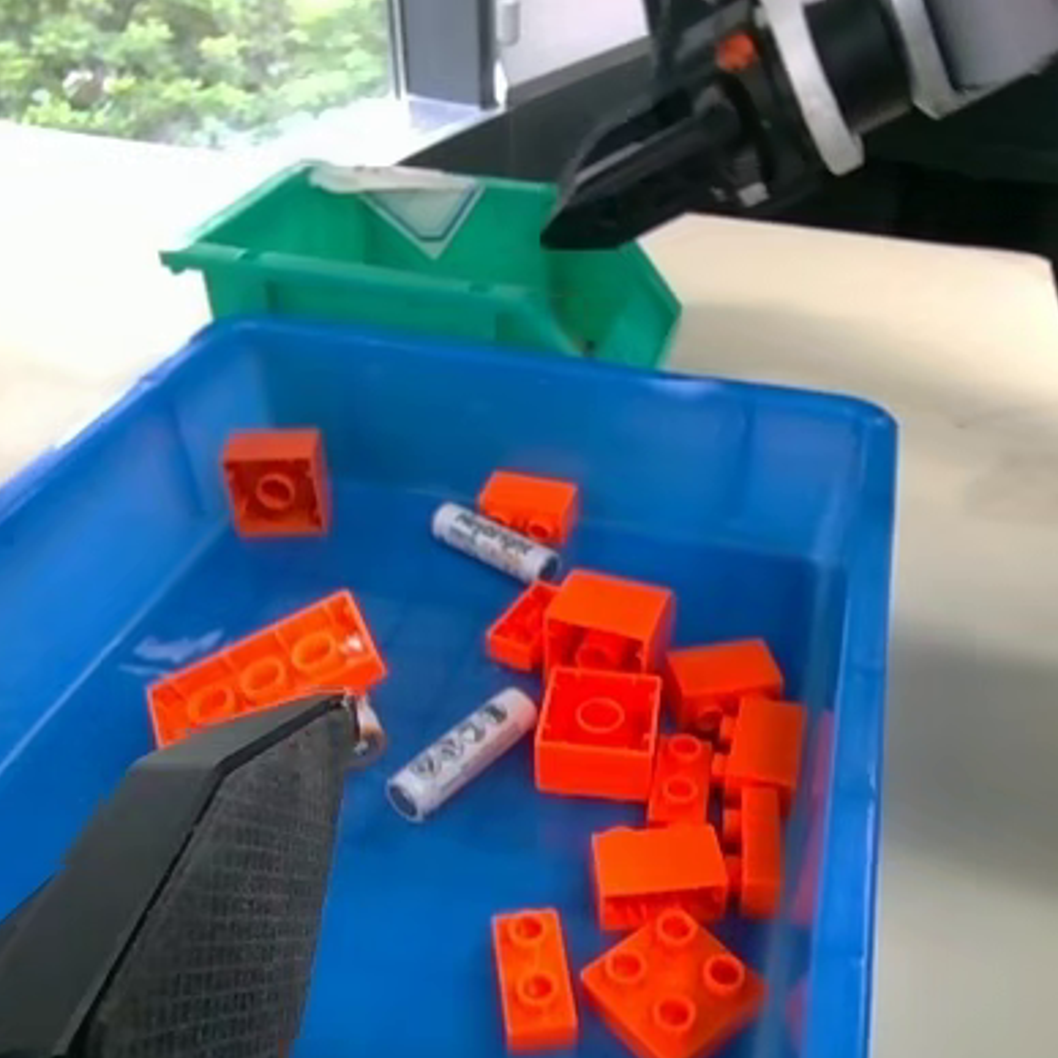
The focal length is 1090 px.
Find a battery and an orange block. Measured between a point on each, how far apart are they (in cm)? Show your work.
Battery: pixel (454, 762), depth ~ 27.0 cm
Orange block: pixel (672, 993), depth ~ 22.0 cm
Difference in the image plane ~ 6.7 cm
Depth difference = 27.0 - 22.0 = 5.0 cm
Straight-line distance = sqrt(difference in the image plane**2 + depth difference**2) = sqrt(6.7**2 + 5.0**2) = 8.4 cm
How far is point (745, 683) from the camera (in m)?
0.291
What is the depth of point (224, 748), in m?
0.082
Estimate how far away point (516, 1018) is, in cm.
21.9
